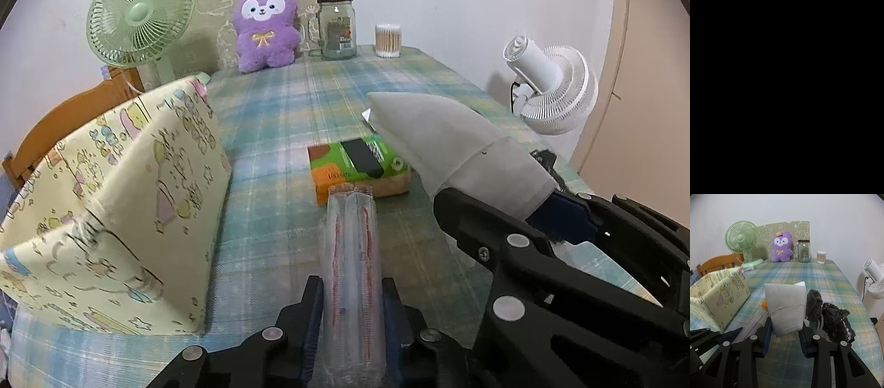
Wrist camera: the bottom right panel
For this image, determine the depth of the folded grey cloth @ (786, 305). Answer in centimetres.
Roughly 11.0 centimetres.

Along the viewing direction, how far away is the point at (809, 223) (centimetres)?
Maybe 48.9 centimetres.

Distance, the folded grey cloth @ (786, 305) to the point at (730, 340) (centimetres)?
About 10.9 centimetres.

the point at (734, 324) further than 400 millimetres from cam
no

